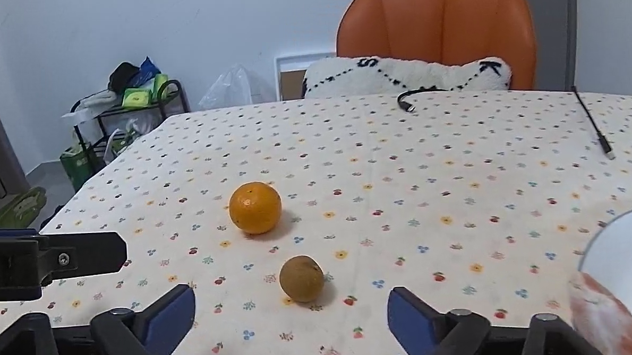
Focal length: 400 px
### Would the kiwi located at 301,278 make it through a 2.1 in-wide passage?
Yes.

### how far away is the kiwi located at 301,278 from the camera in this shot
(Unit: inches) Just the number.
9

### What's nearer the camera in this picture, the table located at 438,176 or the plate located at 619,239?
plate

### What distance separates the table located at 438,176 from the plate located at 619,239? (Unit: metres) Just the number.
0.17

